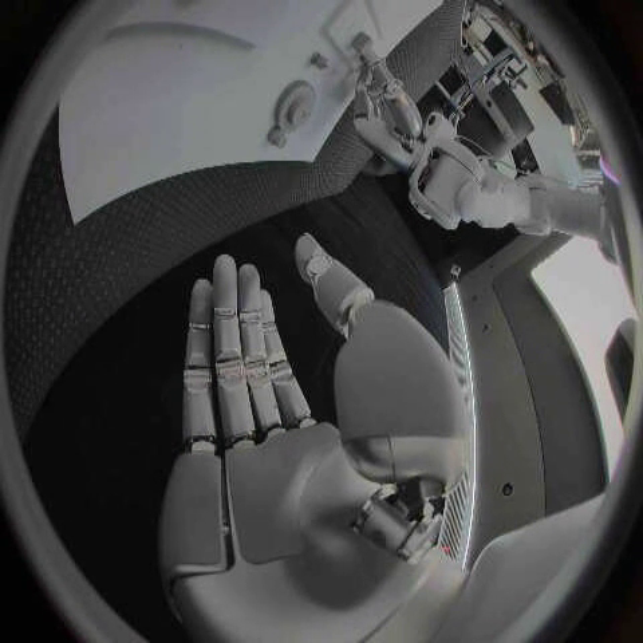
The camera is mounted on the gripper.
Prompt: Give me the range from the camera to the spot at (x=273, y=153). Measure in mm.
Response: 222 millimetres

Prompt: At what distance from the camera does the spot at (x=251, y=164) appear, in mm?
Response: 212 millimetres

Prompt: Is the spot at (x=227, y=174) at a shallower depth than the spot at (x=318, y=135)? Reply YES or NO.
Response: YES

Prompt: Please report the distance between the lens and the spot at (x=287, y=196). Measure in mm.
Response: 378 millimetres

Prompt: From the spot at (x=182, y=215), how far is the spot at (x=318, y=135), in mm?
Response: 256 millimetres

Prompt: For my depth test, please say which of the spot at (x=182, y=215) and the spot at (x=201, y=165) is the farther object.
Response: the spot at (x=182, y=215)

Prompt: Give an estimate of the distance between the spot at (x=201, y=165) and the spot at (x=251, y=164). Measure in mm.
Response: 90 millimetres

